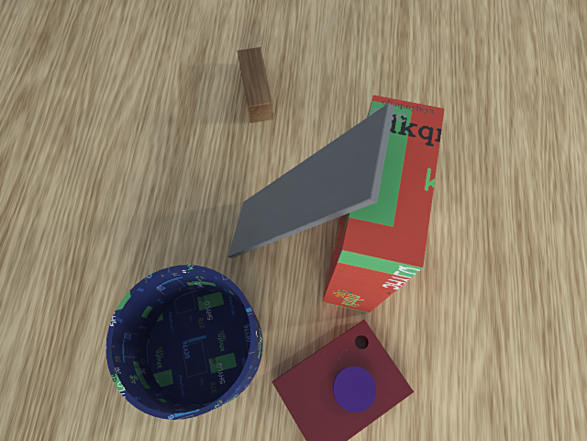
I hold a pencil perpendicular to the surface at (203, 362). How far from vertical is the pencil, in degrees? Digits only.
0
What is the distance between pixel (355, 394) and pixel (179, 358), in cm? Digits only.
15.5
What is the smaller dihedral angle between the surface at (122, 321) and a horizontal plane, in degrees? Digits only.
90
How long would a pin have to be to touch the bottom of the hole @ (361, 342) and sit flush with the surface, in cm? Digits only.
1.3
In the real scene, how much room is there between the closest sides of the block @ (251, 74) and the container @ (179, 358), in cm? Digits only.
17.8
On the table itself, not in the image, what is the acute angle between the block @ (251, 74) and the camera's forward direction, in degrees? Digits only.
11
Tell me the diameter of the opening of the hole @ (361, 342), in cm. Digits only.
1.2
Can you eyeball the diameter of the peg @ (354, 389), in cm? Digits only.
3.6
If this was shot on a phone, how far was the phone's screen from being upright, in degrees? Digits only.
71
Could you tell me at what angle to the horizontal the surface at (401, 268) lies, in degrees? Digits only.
90
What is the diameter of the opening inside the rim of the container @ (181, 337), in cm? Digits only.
9.9
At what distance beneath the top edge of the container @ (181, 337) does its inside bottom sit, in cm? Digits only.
8.2
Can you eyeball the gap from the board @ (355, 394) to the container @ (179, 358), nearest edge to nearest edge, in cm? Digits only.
1.6
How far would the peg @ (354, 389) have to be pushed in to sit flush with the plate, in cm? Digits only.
0.6
